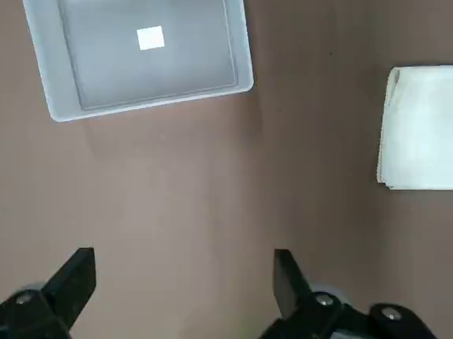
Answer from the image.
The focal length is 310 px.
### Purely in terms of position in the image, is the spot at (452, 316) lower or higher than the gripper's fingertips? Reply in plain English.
In the image, the spot at (452, 316) appears lower than the gripper's fingertips.

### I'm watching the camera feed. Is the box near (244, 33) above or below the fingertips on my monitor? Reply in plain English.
In the image, the box near (244, 33) is above the fingertips.

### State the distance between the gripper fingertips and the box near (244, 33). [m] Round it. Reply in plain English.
0.39 m away.

